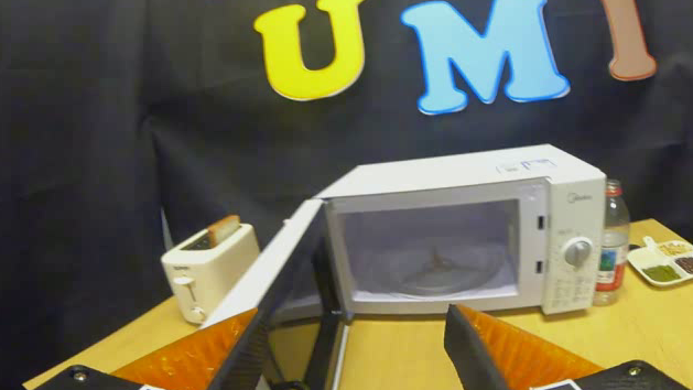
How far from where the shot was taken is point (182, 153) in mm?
1009

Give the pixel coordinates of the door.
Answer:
(287,312)

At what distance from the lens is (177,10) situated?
930mm

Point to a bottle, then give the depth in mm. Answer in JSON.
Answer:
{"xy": [612, 247], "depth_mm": 395}

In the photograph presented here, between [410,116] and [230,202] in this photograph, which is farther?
[230,202]

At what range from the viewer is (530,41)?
25.50 inches

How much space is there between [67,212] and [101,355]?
1.534ft

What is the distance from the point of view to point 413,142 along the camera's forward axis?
2.645 feet

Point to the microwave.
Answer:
[462,229]

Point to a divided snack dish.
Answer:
(670, 262)

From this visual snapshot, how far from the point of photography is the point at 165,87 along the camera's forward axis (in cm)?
98.4

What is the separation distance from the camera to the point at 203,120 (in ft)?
3.199

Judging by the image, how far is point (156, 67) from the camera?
0.980 metres

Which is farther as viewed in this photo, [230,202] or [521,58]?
[230,202]

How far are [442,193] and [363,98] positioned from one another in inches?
18.63

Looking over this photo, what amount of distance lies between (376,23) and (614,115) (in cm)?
60.6

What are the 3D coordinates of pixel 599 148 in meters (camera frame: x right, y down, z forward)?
(0.561, -0.109, 0.653)

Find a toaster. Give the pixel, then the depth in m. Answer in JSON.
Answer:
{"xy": [208, 267], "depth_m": 0.551}

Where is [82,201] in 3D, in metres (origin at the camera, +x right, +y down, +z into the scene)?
(-0.705, 0.033, 0.778)

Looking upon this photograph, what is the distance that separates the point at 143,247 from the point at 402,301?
0.813 meters

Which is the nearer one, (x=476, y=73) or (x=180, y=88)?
(x=476, y=73)

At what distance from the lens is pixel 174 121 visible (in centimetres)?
100.2
